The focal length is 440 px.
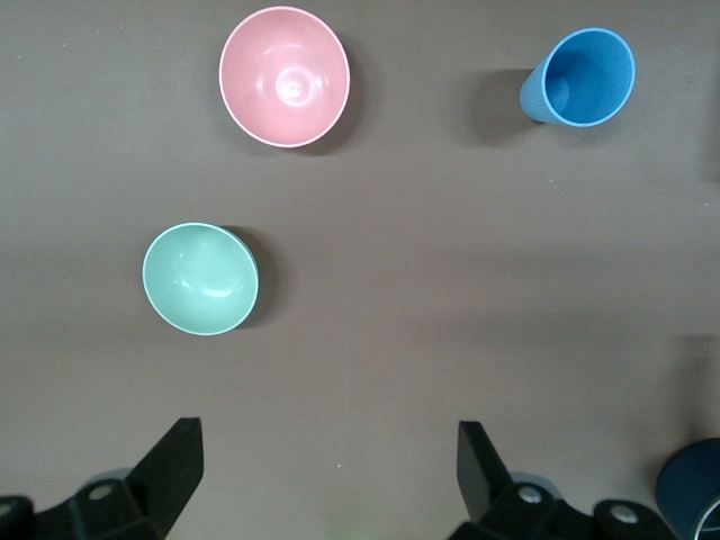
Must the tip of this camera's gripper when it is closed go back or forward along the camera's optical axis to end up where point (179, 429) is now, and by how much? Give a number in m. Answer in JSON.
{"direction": "back", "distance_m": 0.026}

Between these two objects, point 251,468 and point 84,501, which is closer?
point 84,501

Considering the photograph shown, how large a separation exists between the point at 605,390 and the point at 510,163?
0.328 metres

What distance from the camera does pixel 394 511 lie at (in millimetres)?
628

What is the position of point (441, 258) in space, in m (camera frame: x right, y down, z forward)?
(0.097, -0.017, 0.537)

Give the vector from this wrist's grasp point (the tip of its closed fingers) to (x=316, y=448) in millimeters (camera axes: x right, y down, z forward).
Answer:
(-54, 187, 444)

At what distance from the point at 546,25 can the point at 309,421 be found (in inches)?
22.14

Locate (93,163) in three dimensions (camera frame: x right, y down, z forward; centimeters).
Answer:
(-32.7, -13.1, 52.4)

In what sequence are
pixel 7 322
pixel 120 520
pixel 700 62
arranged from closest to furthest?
pixel 120 520
pixel 700 62
pixel 7 322

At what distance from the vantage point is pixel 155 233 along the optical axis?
0.543 m

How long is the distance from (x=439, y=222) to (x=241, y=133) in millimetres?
257

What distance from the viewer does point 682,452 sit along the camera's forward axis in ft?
1.921

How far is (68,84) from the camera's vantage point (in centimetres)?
50.2

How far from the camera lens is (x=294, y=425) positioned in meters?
0.600

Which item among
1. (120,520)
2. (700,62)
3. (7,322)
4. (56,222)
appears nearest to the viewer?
(120,520)

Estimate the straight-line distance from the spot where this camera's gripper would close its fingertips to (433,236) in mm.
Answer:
394

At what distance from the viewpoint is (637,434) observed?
58.6cm

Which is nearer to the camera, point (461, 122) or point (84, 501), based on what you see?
point (84, 501)

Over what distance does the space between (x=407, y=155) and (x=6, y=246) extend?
0.522m

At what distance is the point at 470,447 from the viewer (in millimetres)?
129

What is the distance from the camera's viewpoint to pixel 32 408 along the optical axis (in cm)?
60.8

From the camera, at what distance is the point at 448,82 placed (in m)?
0.489

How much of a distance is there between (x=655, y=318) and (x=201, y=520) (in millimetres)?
693

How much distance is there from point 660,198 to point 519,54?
0.785 feet

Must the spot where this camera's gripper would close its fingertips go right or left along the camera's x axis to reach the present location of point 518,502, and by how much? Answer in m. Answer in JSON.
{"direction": "right", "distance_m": 0.047}

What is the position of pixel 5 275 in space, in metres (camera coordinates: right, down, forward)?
(-0.466, 0.004, 0.562)

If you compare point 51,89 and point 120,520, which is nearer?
point 120,520
